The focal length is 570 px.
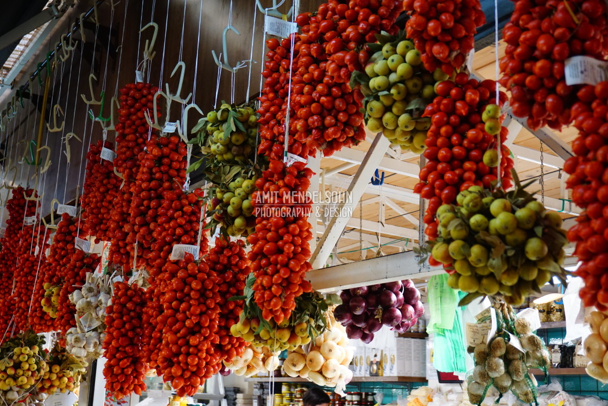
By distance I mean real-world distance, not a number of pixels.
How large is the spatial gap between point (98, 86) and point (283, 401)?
376 cm

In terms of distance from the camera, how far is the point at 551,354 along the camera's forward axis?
4492mm

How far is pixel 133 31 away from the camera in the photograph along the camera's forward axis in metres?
4.72

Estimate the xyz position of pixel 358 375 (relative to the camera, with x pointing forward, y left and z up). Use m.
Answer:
(5.89, -0.56, -1.76)

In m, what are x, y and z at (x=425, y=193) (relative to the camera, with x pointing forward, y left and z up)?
(1.45, -0.31, 0.02)

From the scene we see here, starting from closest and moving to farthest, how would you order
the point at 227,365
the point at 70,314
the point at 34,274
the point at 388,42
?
the point at 388,42
the point at 227,365
the point at 70,314
the point at 34,274

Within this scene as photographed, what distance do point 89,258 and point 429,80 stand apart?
8.89 feet

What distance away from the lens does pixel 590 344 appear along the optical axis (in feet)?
5.23

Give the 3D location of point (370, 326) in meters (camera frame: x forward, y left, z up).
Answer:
(2.67, -0.31, -0.58)

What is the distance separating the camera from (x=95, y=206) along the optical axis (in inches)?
134

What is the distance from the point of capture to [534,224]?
4.04 ft

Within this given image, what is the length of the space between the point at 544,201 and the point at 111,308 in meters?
3.24

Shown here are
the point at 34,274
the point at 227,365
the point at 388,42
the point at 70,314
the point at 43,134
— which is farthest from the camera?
the point at 43,134

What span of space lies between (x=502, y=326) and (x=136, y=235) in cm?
175

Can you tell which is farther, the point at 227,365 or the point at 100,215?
the point at 100,215

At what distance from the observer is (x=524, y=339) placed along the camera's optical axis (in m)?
2.35

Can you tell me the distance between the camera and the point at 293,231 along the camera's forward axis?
1.92m

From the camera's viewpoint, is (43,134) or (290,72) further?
(43,134)

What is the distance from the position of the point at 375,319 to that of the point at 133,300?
117cm

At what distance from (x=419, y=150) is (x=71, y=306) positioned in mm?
2487

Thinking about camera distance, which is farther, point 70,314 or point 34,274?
point 34,274

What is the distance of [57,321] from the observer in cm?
340

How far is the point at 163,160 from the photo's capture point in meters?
2.91
